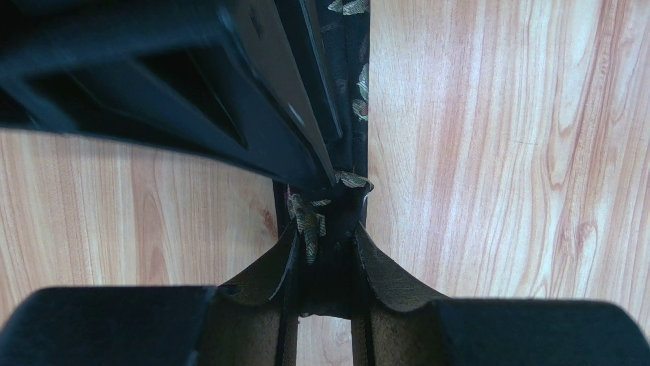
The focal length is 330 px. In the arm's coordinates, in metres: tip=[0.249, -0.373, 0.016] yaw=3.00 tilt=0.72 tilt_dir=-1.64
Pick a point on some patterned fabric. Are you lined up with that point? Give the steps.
Patterned fabric: at (309, 224)
Where the gripper would land if it went straight down: (327, 228)
Gap right in the image ≈ -0.007 m
Gap up in the image ≈ 0.005 m
Image right, in the arm's axes = (cos(yaw), sin(yaw)) = (cos(3.00), sin(3.00)) = (-0.990, 0.141)
Image up, in the arm's axes = (-sin(yaw), cos(yaw)) = (-0.141, -0.990)
Move = gap right * image right + gap up * image up = -0.007 * (-0.990, 0.141) + 0.005 * (-0.141, -0.990) = (0.006, -0.006) m
Goal = tip + move = (0.249, -0.373) + (0.006, -0.006) = (0.255, -0.379) m
Length of the move = sqrt(0.006^2 + (-0.006)^2) = 0.008 m
Lined up (within 0.02 m)? 0.008 < 0.02, so yes
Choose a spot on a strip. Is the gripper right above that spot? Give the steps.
Strip: at (352, 68)
Where the gripper would land if it went straight down: (327, 228)
Gap right in the image ≈ 0.009 m
Gap up in the image ≈ 0.070 m
Image right, in the arm's axes = (cos(yaw), sin(yaw)) = (cos(3.00), sin(3.00)) = (-0.990, 0.141)
Image up, in the arm's axes = (-sin(yaw), cos(yaw)) = (-0.141, -0.990)
Move = gap right * image right + gap up * image up = 0.009 * (-0.990, 0.141) + 0.070 * (-0.141, -0.990) = (-0.019, -0.068) m
Goal = tip + move = (0.249, -0.373) + (-0.019, -0.068) = (0.230, -0.441) m
Length of the move = sqrt((-0.019)^2 + (-0.068)^2) = 0.071 m
Lined up (within 0.02 m)? 0.071 >= 0.02, so no
